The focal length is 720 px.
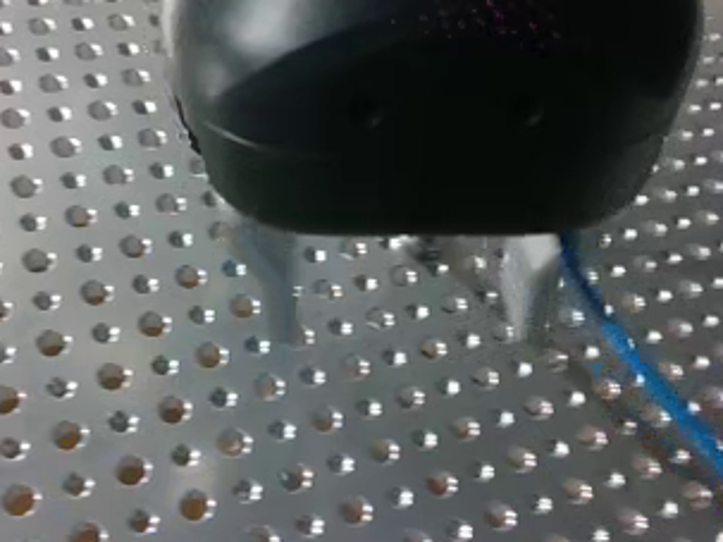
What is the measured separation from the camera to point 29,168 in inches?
9.31

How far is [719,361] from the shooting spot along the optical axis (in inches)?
10.57

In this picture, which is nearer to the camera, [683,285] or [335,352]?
[335,352]

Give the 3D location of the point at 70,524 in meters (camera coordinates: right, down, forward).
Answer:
(-0.076, 0.066, 0.187)

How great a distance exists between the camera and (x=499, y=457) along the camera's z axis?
22.7cm

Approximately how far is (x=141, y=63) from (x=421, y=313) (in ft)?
0.455

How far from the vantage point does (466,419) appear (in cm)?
23.1

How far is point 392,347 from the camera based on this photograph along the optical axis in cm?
23.7

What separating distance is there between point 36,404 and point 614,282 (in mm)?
202

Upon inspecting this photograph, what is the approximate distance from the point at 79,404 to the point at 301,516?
0.230ft

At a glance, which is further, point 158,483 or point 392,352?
point 392,352

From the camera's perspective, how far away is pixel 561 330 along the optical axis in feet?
0.844

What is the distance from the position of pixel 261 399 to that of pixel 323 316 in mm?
36

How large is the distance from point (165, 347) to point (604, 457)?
0.145 metres

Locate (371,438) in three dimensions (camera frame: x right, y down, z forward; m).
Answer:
(0.003, 0.051, 0.220)

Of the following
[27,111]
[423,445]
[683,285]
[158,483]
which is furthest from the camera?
[683,285]

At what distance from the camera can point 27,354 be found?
0.676ft

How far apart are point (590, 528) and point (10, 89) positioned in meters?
0.242

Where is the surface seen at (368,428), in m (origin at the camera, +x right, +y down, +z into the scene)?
(0.002, 0.048, 0.221)

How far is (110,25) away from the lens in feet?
0.907

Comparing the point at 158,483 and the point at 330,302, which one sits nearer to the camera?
the point at 158,483

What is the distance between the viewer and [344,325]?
0.238 metres

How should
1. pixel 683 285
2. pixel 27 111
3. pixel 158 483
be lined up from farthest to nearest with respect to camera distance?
pixel 683 285, pixel 27 111, pixel 158 483
